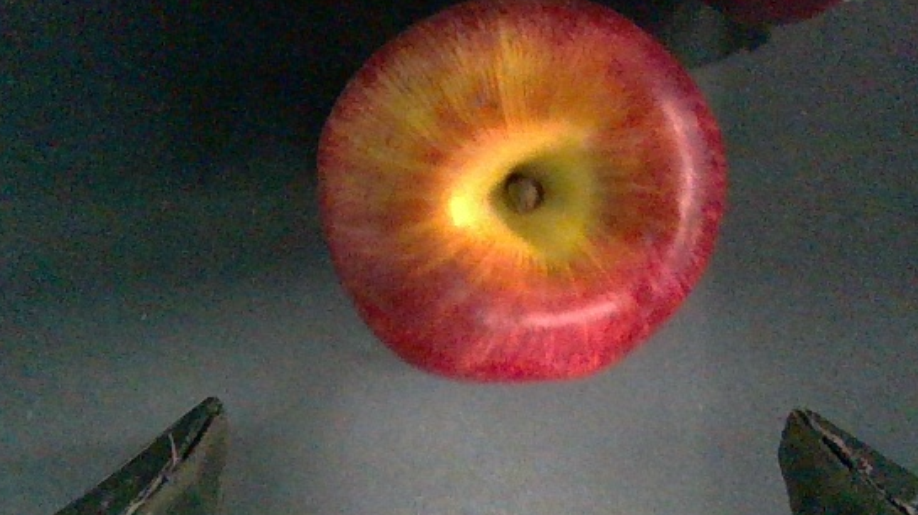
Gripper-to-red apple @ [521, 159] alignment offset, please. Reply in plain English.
Go 0.004 meters to the right and 0.031 meters up.
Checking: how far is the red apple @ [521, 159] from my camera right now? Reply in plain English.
Somewhere near 0.111 meters.
